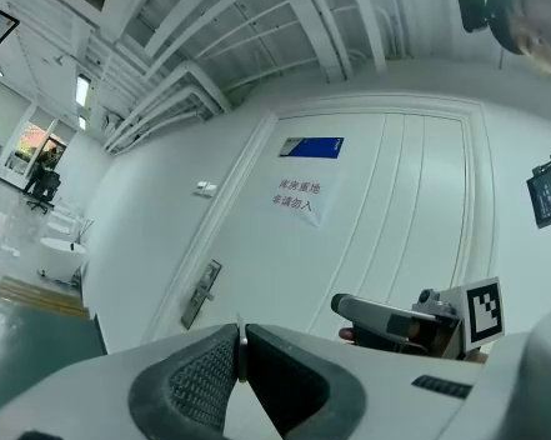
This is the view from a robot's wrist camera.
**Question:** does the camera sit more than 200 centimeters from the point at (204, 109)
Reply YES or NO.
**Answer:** NO

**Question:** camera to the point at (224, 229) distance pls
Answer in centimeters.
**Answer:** 86.9

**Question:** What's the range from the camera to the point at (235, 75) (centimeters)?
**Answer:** 147.5

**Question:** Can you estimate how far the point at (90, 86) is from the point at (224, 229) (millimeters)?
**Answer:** 3428

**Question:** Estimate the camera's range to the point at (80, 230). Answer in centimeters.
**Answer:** 251.2

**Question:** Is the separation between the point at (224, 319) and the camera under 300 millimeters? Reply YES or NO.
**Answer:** NO

